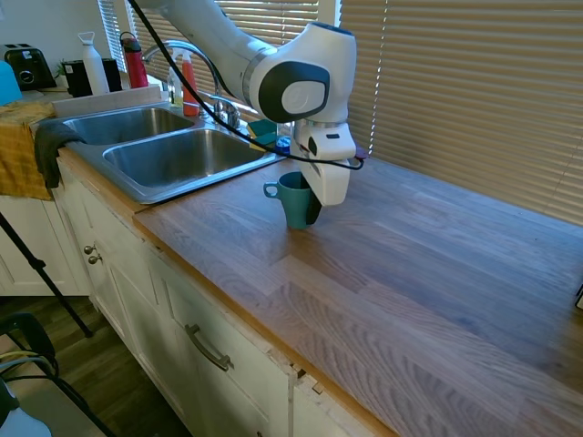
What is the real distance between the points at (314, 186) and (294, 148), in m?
0.122
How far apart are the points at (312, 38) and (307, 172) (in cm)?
21.9
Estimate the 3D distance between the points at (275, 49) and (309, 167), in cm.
20.2
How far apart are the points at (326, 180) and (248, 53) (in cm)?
21.2
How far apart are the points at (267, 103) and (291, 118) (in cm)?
4.3
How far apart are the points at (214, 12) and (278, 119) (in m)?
0.165
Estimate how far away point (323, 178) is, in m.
0.548
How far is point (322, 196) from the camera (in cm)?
56.5
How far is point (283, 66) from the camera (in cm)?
45.8
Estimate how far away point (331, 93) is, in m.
0.522
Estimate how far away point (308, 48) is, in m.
0.478
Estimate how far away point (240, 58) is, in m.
0.504
